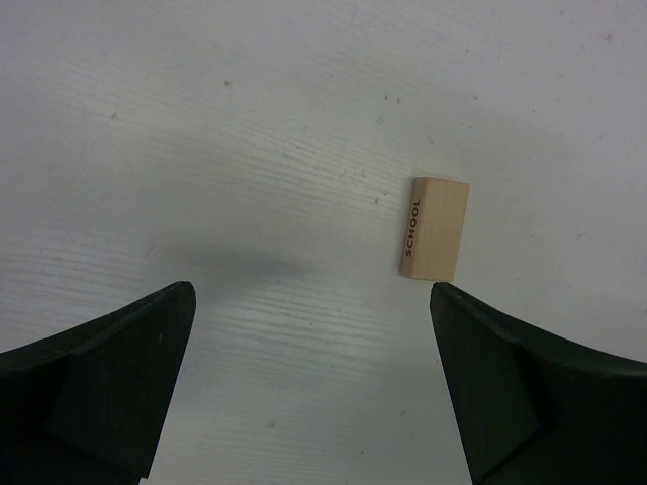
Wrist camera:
1. The tan block located at x=436, y=228 vs the point at x=41, y=236, which is nearer the lens? Answer in a sentence.
The point at x=41, y=236 is nearer.
2. Say the depth of the point at x=1, y=168. Answer in a sentence.
I'd estimate 17.2 centimetres.
3. Tell me the distance between the camera and the point at x=108, y=75. Tell me briefly.
Somewhere near 18.0 centimetres.
4. Camera-to-point at x=578, y=301 range? Answer in a sentence.
It's roughly 28.6 centimetres from the lens.
5. Which of the two, the point at x=403, y=268 or the point at x=157, y=224, is further from the camera? Answer in a sentence.
The point at x=403, y=268, it's more distant.
